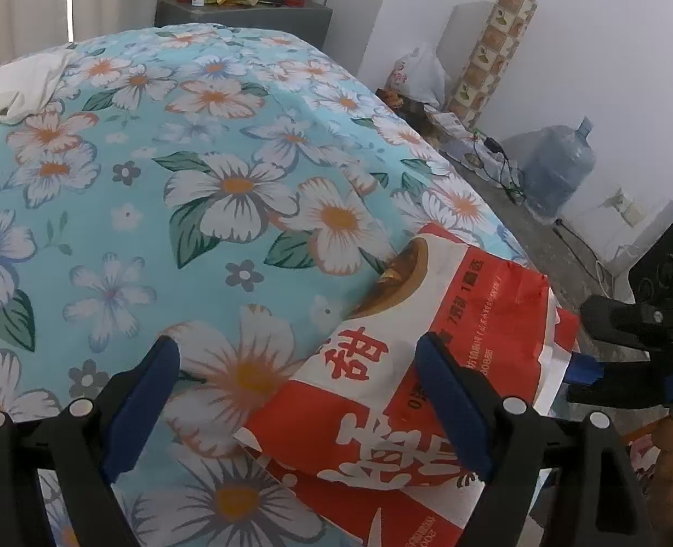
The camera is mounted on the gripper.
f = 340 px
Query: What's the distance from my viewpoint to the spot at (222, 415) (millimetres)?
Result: 115 millimetres.
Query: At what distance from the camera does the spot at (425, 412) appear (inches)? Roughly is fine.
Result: 4 inches.
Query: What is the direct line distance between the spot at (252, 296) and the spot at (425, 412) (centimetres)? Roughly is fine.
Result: 9 centimetres.
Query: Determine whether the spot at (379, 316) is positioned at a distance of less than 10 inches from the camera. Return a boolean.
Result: True
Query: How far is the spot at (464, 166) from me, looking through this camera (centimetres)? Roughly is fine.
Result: 130 centimetres.
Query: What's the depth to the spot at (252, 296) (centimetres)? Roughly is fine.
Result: 15 centimetres.
